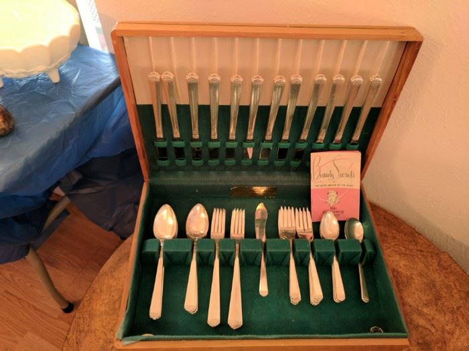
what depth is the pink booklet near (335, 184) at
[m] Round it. 0.84 metres
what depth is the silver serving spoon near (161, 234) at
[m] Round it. 0.81 metres
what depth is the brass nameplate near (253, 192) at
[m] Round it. 0.88 metres
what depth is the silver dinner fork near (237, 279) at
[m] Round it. 0.76 metres
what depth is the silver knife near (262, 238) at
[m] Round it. 0.82 metres
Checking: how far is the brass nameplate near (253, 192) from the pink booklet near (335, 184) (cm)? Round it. 14 centimetres
